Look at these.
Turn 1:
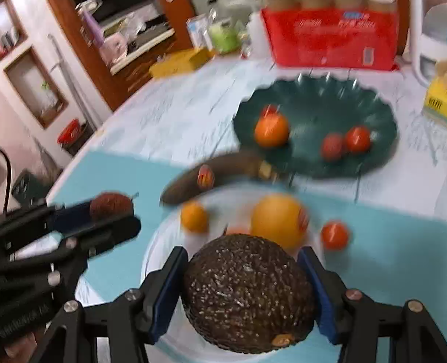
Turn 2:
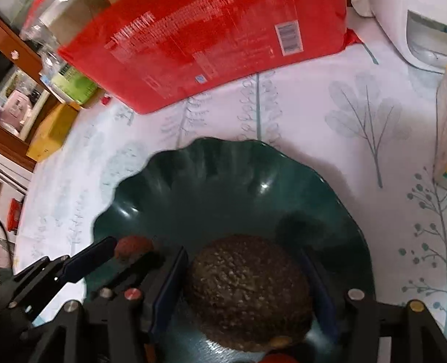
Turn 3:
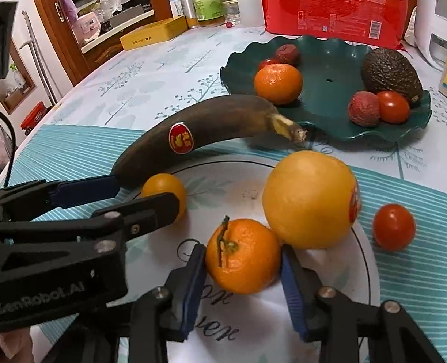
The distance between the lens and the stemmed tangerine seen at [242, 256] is 10 centimeters.
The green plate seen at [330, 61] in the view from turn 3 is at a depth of 25 centimeters.
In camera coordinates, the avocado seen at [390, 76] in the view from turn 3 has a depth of 15 centimeters.
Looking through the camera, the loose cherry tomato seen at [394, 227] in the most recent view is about 10 centimeters away.
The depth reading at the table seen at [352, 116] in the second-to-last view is 16 centimeters.
